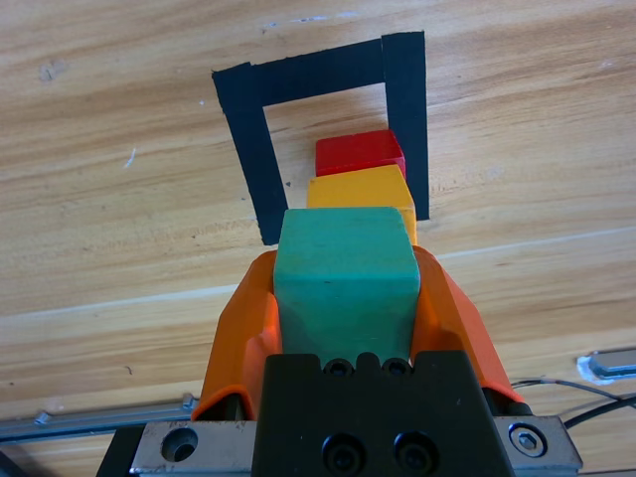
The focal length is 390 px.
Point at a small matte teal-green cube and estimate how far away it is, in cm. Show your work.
Pixel: (345, 270)
Edges: (275, 288), (420, 283)
Size in the image = √((420 - 275)² + (288 - 283)²) = 145 px
Physical size ≈ 3.9 cm
Depth = focal length · physical size / size in the image = 390 · 3.9 / 145 = 10.5 cm
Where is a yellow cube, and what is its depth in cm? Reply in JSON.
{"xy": [376, 186], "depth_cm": 15.9}
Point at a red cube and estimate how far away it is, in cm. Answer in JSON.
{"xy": [376, 148], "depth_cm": 18.5}
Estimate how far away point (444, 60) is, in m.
0.186
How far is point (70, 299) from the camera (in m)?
0.270
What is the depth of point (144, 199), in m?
0.227
